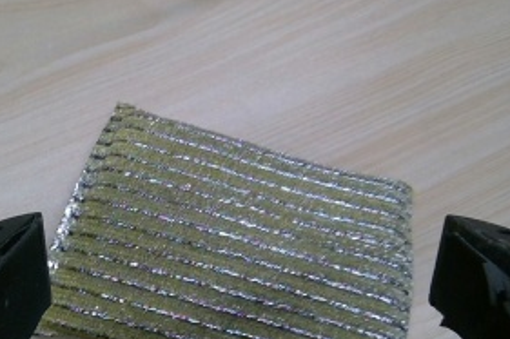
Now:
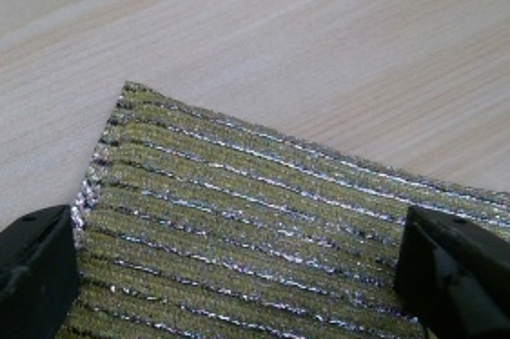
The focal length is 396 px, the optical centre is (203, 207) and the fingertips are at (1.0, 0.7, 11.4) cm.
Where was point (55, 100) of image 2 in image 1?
[68, 115]
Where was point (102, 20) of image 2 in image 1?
[105, 60]
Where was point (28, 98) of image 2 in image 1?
[48, 114]
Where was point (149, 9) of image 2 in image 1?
[139, 52]
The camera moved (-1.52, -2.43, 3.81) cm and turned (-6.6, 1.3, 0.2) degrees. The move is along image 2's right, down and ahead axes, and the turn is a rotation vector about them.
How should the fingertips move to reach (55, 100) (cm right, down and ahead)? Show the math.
Match in image 1: (68, 115)
Lens distortion: small
Corrected for the turn = (68, 115) rotated by (6.6, -1.3, -0.2) degrees = (53, 65)
Disparity in y = 65 - 100 = -35 px
Pixels from centre = 65 - 207 = -142 px
Depth = (focal length * move down - pixels from centre * move ahead) / disparity = (396 * (-2.43) - (-142) * 3.81) / (-35) = (-962.28 - (-541.02)) / (-35) = -421.26 / (-35) = 12.0 cm
Right of the camera = (x - centre x) * depth / focal length = (55 - 203) * 12.0 / 396 = -4.5 cm
Down from the camera = (y - centre y) * depth / focal length = (100 - 207) * 12.0 / 396 = -3.2 cm
From the fingertips = (right, down, depth) - fingertips = (-4.5, -3.2, 12.0) - (1.0, 0.7, 11.4) = (-5.5, -3.9, 0.6) cm
Is that point where the fingertips would close? no
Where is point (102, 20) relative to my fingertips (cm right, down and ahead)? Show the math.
Match in image 1: (105, 60)
Lens distortion: small
Corrected for the turn = (105, 60) rotated by (6.6, -1.3, -0.2) degrees = (89, 5)
Disparity in y = 5 - 20 = -15 px
Pixels from centre = 5 - 207 = -202 px
Depth = (focal length * move down - pixels from centre * move ahead) / disparity = (396 * (-2.43) - (-202) * 3.81) / (-15) = (-962.28 - (-769.62)) / (-15) = -192.66 / (-15) = 12.8 cm
Right of the camera = (x - centre x) * depth / focal length = (102 - 203) * 12.8 / 396 = -3.3 cm
Down from the camera = (y - centre y) * depth / focal length = (20 - 207) * 12.8 / 396 = -6.0 cm
From the fingertips = (right, down, depth) - fingertips = (-3.3, -6.0, 12.8) - (1.0, 0.7, 11.4) = (-4.3, -6.7, 1.4) cm
Is that point where the fingertips would close? no
